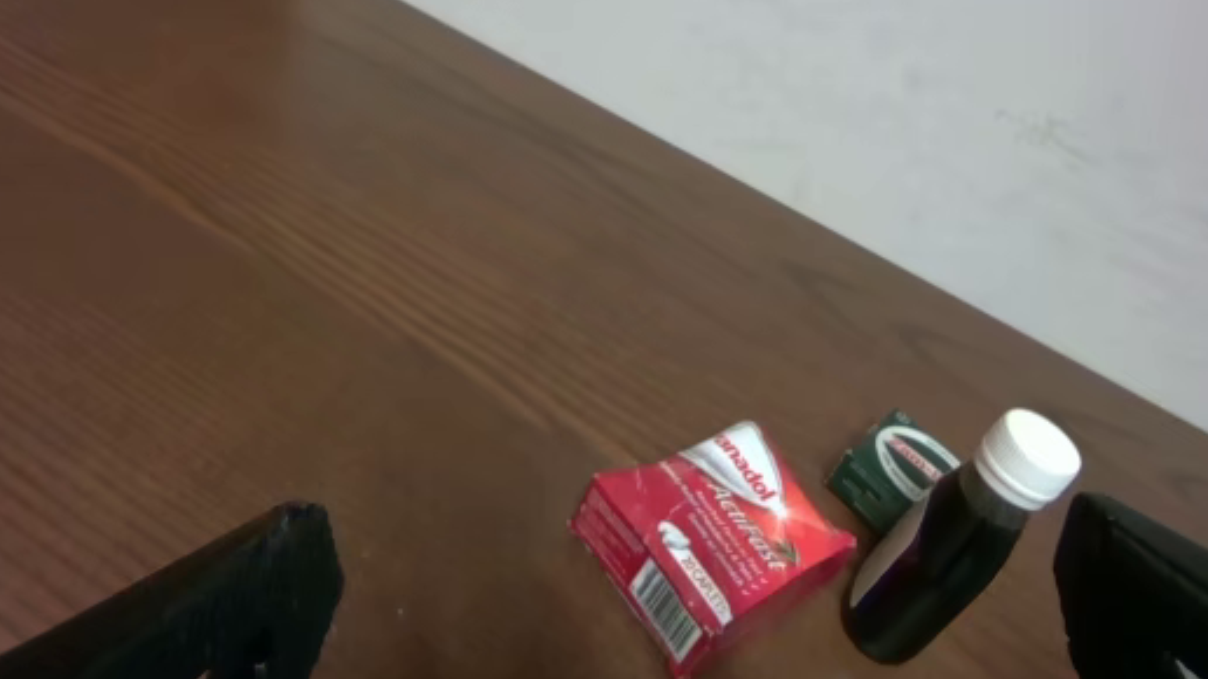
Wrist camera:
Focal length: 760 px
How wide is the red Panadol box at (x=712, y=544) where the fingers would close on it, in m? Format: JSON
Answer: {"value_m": 0.083}
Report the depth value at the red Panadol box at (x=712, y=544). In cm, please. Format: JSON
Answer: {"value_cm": 26.8}
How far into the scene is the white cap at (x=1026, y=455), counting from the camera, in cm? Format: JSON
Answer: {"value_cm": 25.8}
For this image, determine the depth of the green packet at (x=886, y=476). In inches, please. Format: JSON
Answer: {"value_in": 14.0}
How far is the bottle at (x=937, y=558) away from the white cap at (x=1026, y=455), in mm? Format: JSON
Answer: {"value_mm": 51}
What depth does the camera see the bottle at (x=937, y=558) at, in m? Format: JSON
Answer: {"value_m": 0.275}
